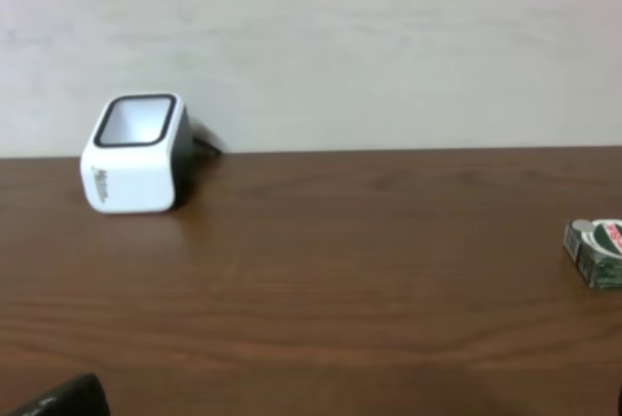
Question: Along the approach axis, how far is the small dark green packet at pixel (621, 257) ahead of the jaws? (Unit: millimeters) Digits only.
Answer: 255

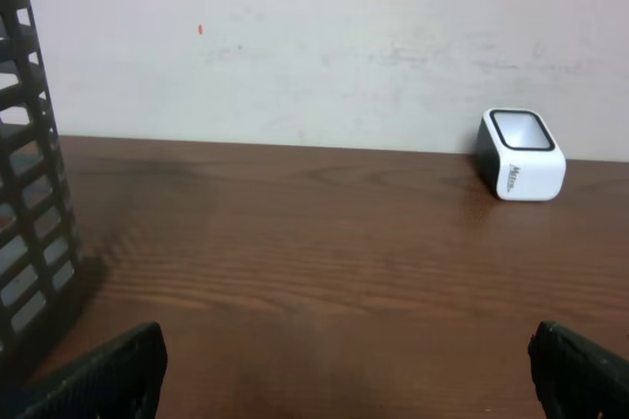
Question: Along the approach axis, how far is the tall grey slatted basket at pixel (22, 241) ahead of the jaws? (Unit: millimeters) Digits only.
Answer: 148

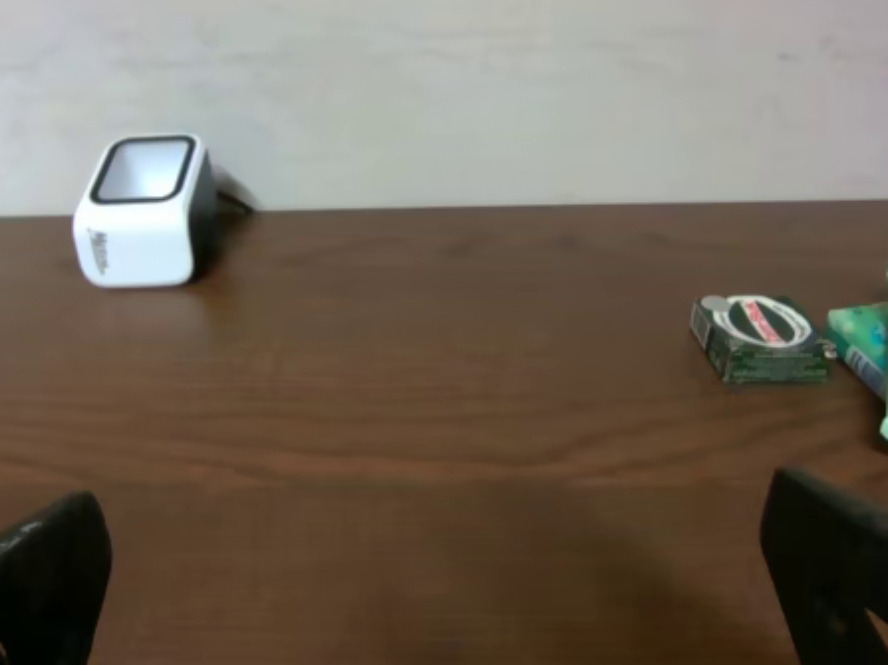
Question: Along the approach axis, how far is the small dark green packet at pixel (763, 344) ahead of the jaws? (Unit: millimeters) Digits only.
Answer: 255

